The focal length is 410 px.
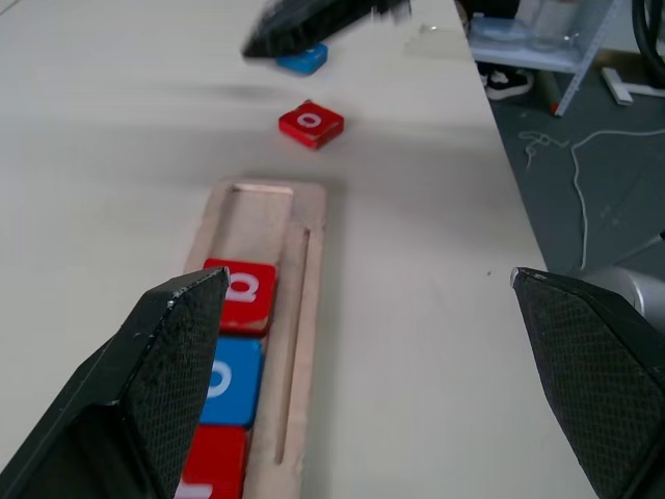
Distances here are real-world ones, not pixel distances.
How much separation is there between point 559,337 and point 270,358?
105 mm

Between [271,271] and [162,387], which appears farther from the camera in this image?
[271,271]

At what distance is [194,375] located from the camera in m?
0.08

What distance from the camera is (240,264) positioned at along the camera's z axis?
0.575 feet

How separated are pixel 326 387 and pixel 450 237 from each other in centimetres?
10.1

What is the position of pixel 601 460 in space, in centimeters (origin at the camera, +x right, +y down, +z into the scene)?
(4.6, 3.6, 7.0)

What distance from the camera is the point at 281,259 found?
189 mm

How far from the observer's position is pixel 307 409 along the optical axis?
0.483 feet

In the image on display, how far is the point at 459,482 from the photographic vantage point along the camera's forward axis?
0.449 ft

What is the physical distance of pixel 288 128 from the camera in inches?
9.84

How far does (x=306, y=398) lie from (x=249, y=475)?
0.03m

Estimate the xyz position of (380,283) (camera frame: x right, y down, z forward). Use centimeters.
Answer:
(2.2, 1.5, 18.9)

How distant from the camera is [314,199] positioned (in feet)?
0.70

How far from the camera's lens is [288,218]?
205mm

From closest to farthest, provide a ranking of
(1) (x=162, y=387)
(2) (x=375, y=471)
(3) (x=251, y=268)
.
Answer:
(1) (x=162, y=387) < (2) (x=375, y=471) < (3) (x=251, y=268)

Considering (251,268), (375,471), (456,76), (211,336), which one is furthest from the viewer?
(456,76)

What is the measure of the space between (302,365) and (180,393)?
87mm

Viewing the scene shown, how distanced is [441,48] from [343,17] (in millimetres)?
186

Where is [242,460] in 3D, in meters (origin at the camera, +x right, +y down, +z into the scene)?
(-0.029, 0.067, 0.131)

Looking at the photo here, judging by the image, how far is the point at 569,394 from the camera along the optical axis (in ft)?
0.26

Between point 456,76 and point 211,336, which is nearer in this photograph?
point 211,336

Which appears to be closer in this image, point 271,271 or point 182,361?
point 182,361
